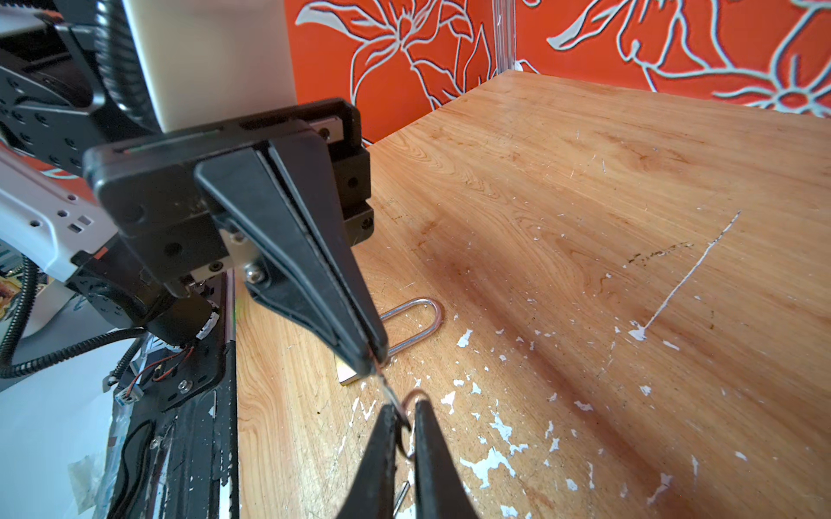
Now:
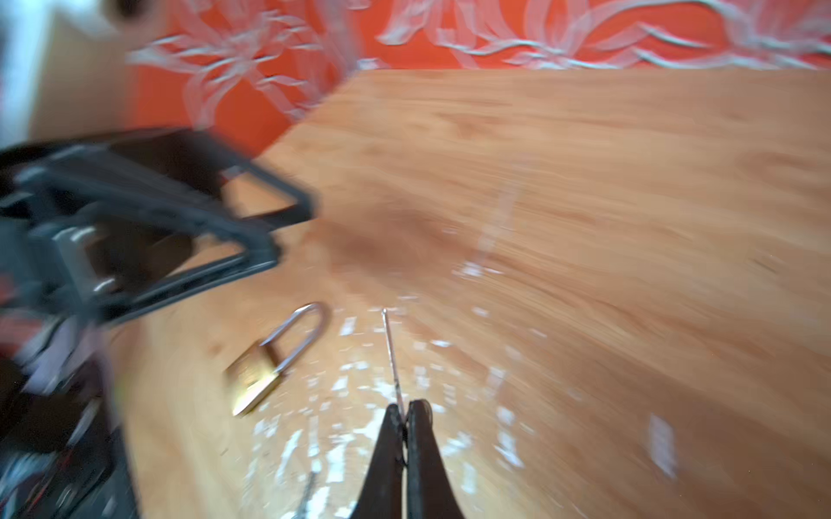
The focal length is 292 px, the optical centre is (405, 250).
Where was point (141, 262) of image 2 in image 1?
moved
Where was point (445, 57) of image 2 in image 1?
[621, 73]
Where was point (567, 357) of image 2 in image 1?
[790, 512]
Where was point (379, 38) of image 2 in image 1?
[542, 39]
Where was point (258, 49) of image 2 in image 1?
[417, 30]
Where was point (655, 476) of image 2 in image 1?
out of view
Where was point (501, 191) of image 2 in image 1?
[689, 248]
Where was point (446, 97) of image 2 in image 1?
[616, 119]
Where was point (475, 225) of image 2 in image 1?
[645, 279]
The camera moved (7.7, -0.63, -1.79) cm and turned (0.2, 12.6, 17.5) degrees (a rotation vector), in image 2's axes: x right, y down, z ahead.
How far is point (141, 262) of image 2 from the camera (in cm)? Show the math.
Match in image 1: it moved, so can't triangulate
Estimated depth ~ 13.0 cm
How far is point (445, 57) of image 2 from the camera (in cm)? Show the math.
Match in image 1: (621, 73)
Lens distortion: small, but non-square pixels can throw off triangulation
Estimated depth ~ 60.4 cm
